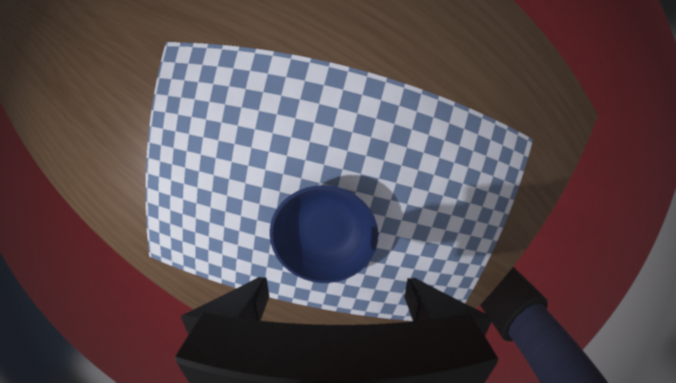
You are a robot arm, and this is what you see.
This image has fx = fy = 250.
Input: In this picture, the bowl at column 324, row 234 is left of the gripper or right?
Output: Left.
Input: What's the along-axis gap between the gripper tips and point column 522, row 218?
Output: 10.2 cm.
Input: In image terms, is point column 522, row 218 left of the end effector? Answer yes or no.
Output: No.
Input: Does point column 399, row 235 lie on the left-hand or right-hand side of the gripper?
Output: Right.
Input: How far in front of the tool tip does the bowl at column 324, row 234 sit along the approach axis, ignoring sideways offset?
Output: 9.4 cm.
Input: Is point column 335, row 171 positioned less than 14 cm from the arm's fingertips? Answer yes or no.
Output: Yes.
